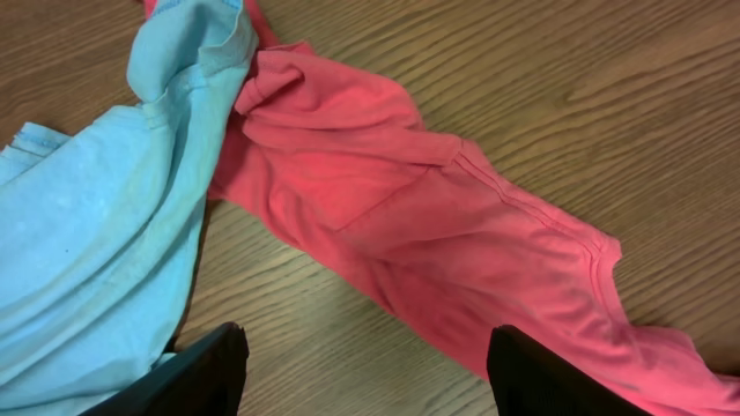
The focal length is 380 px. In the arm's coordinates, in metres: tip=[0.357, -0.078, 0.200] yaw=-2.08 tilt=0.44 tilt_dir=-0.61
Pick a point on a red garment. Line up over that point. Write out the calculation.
Red garment: pixel (463, 242)
Going straight down, the gripper lands at: (354, 253)
Error right in the picture ~ 0.086 m
Error up in the picture ~ 0.009 m
Picture right, in the arm's axes = (cos(yaw), sin(yaw)) = (cos(-2.08), sin(-2.08)) = (-0.487, -0.873)
Picture up, in the arm's axes = (-sin(yaw), cos(yaw)) = (0.873, -0.487)
Move = error right * picture right + error up * picture up = 0.086 * (-0.487, -0.873) + 0.009 * (0.873, -0.487) = (-0.034, -0.079) m
Target = tip + move = (0.357, -0.078) + (-0.034, -0.079) = (0.323, -0.157) m
Distance to move = sqrt((-0.034)**2 + (-0.079)**2) = 0.086 m
Lined up to begin with (within 0.02 m)? 0.086 >= 0.02, so no
